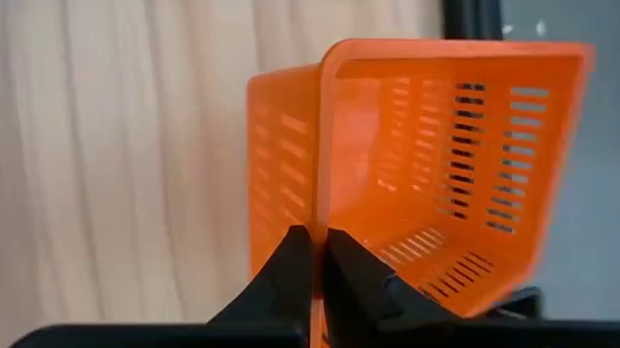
Tell me the distance from the viewpoint to the spot at (236, 251). No need to be exact. Looks like 22 cm.
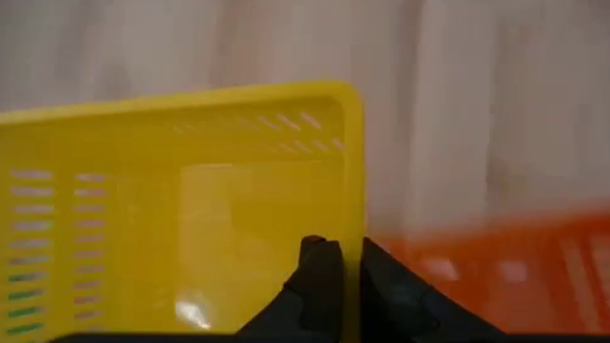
Tell me the distance from the viewpoint to the spot at (405, 9). No need to be exact. Looks like 28 cm.
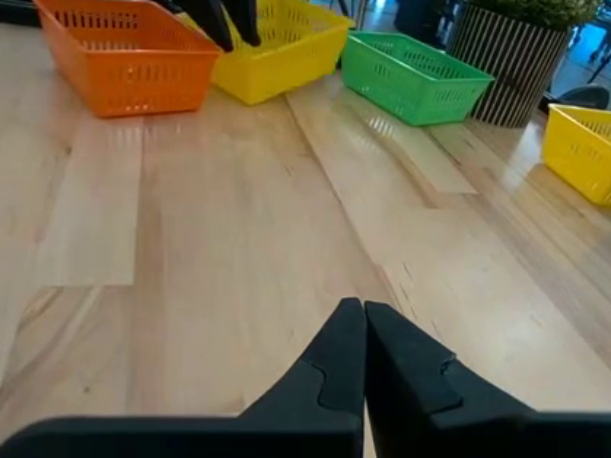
Tell me the distance from the viewpoint to the spot at (95, 365). No need to be exact. Looks like 20 cm.
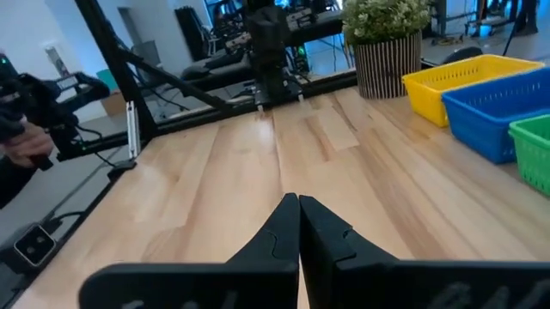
Tell me the distance from the viewpoint to the spot at (218, 177). No need to be exact. Looks like 47 cm.
